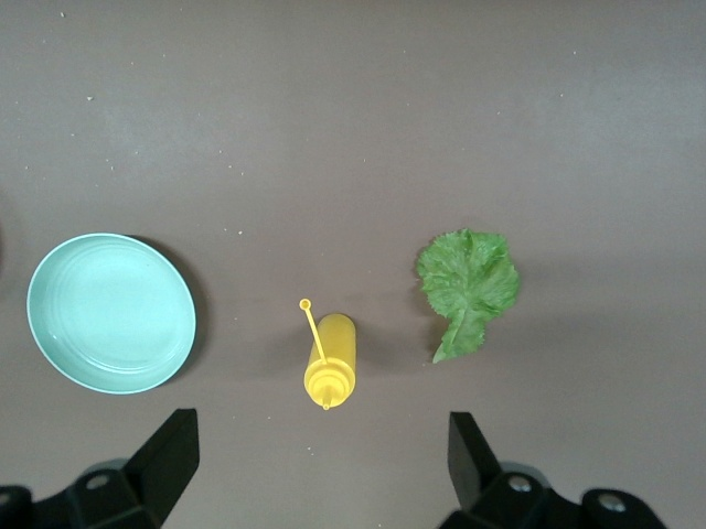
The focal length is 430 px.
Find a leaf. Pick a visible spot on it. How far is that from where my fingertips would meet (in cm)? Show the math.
Where the fingertips would meet: pixel (327, 421), depth ≈ 16.4 cm
Leaf: pixel (469, 276), depth ≈ 50.4 cm
Ahead = object depth - fingertip depth = 50.4 - 16.4 = 34.0 cm
Right of the fingertips ≈ 14.5 cm
Down from the fingertips ≈ -4.8 cm
Distance = sqrt(ahead^2 + right^2 + down^2) = sqrt(34.0^2 + 14.5^2 + (-4.8)^2) = 37.3 cm
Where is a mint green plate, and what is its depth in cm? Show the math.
Location: (111, 314)
Opposite edges: (50, 252), (172, 375)
Size in the image = sqrt((172 - 50)^2 + (375 - 252)^2) = 173 px
Real size ≈ 19.9 cm
Depth = focal length * real size / size in the image = 430 * 19.9 / 173 = 49.5 cm
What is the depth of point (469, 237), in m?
0.50
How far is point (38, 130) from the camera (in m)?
0.48
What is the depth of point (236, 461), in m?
0.57
